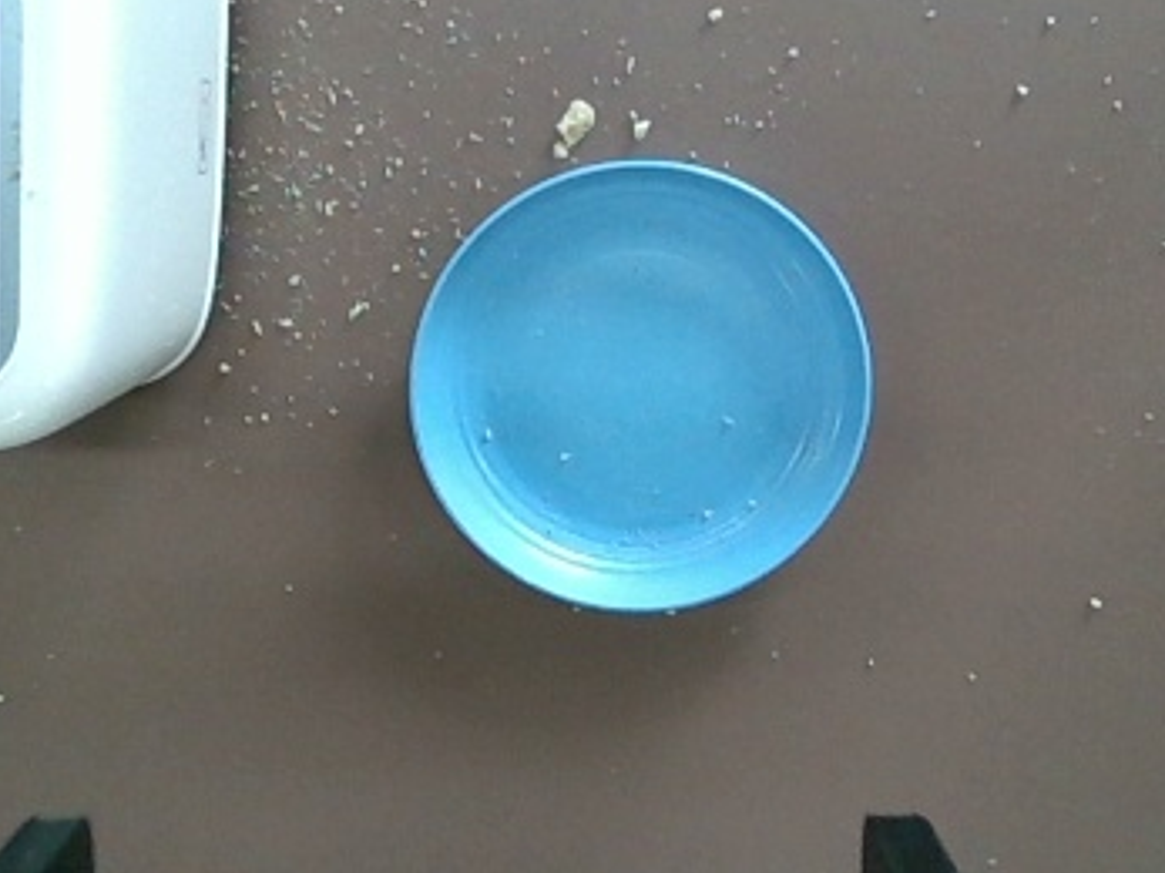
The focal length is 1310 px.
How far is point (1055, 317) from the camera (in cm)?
57.4
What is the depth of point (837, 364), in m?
0.558
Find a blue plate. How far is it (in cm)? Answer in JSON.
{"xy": [639, 357], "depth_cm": 57.2}
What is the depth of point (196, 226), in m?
0.521
